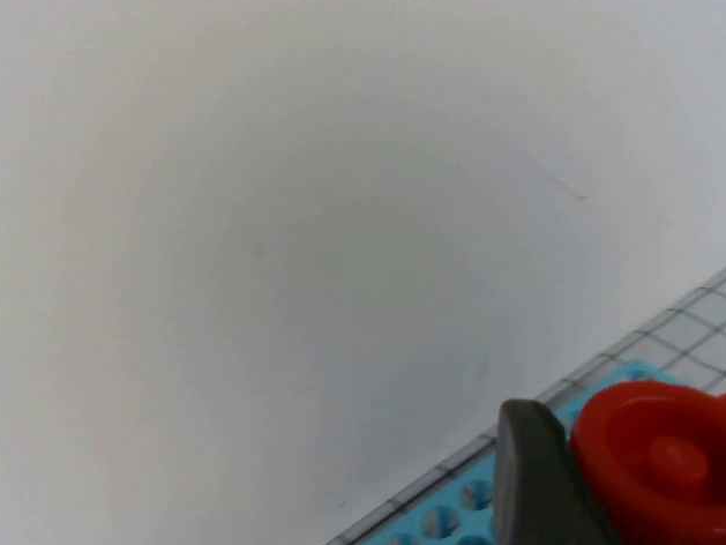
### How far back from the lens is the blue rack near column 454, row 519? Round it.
20 inches

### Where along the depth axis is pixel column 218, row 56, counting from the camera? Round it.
13 inches

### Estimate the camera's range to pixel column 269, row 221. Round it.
15 inches

